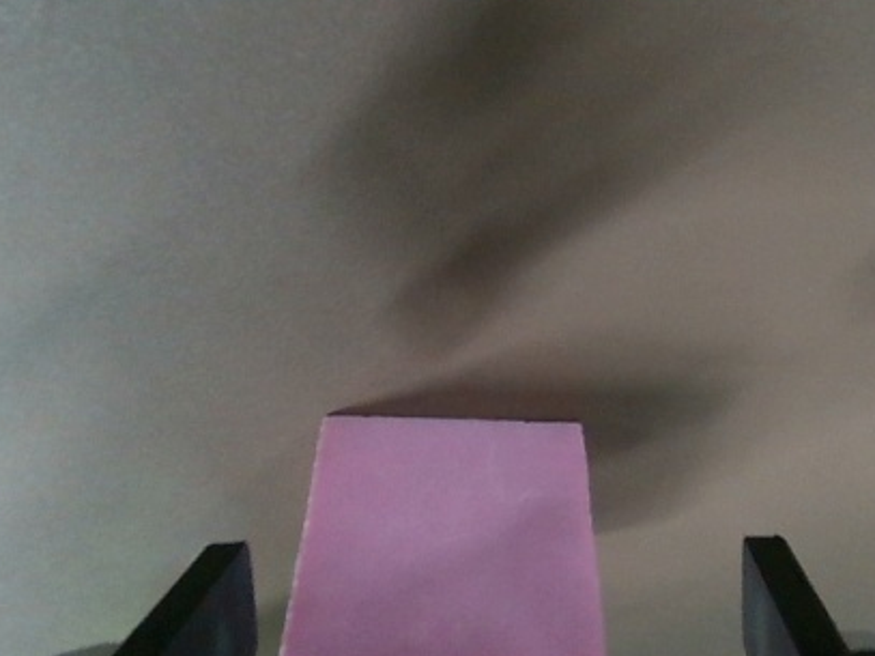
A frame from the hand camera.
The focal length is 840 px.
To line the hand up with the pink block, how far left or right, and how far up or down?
0.011 meters to the left, then 0.016 meters down

